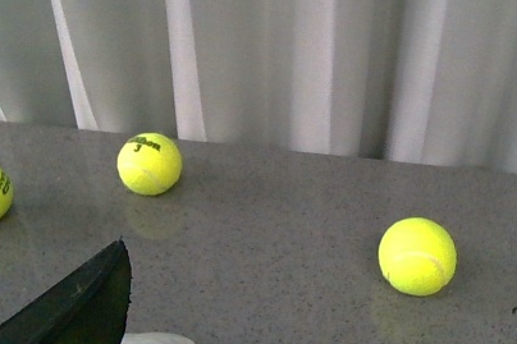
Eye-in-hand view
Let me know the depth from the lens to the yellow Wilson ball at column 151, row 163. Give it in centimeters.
About 54.9 cm

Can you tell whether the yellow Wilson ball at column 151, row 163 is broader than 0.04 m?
Yes

